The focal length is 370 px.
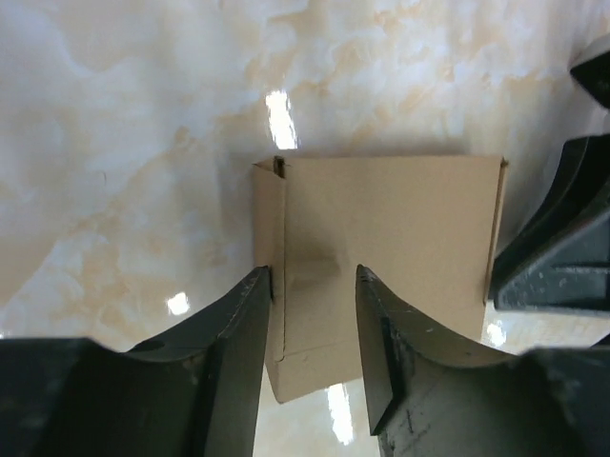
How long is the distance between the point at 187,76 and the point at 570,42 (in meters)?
0.234

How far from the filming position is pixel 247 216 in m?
0.162

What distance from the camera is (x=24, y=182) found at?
12.3 centimetres

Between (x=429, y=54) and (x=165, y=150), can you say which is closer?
(x=165, y=150)

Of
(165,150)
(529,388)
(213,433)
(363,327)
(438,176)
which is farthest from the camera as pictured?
(438,176)

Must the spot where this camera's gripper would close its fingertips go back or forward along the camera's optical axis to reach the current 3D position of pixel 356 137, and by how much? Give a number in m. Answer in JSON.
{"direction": "forward", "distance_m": 0.028}

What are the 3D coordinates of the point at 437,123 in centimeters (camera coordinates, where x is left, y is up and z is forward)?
(-6.7, 5.6, 19.7)

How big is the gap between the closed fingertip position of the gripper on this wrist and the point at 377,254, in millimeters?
34

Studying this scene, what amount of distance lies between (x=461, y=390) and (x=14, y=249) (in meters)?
0.145

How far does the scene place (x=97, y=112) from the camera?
0.127 metres

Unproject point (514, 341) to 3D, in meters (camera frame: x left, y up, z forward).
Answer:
(-0.160, -0.088, 0.289)

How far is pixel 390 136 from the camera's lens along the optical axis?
0.185 metres

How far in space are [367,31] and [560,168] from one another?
162 millimetres

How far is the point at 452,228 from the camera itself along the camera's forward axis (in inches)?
7.17

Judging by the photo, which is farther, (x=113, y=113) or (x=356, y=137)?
(x=356, y=137)

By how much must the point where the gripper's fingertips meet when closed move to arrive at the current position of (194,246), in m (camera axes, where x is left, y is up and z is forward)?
(0.049, 0.012, 0.005)

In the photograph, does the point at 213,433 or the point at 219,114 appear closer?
the point at 213,433

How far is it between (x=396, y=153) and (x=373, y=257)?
5.9 cm

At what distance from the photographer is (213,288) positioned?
16.3 cm

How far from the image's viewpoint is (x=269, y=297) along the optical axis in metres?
0.140

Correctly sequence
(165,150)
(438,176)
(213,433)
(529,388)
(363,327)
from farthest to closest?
(438,176)
(165,150)
(363,327)
(213,433)
(529,388)

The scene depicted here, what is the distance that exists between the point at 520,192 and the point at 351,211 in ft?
0.506

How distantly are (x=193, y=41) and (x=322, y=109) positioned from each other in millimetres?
59

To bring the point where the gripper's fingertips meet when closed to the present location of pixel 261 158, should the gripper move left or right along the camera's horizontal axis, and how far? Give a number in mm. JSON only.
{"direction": "left", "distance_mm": 21}

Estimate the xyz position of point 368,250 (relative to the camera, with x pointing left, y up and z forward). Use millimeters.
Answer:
(-25, -9, 162)

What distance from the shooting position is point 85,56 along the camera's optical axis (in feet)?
0.398

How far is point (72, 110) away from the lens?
0.124 metres
